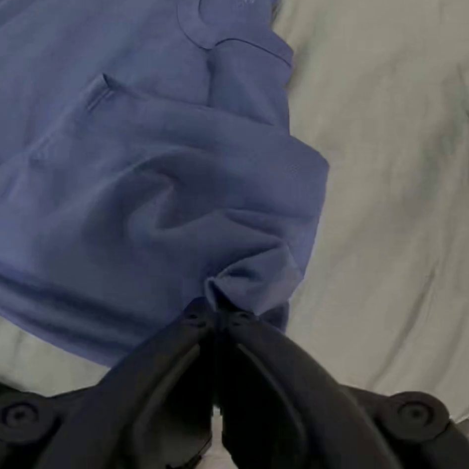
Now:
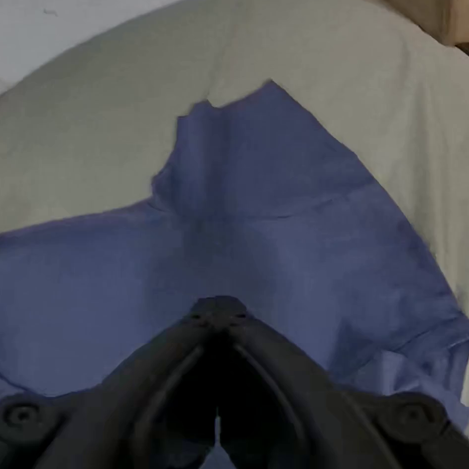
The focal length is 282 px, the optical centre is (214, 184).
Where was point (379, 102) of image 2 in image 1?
out of view
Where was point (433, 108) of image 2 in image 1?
out of view
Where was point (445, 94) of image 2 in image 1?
out of view
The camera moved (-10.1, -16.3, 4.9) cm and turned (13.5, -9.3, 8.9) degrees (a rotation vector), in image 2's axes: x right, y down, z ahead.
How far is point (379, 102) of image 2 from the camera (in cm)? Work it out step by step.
Same point in image 1: out of view, so can't triangulate
Depth: about 28.2 cm
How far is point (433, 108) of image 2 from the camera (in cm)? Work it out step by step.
Same point in image 1: out of view, so can't triangulate
Depth: about 25.3 cm
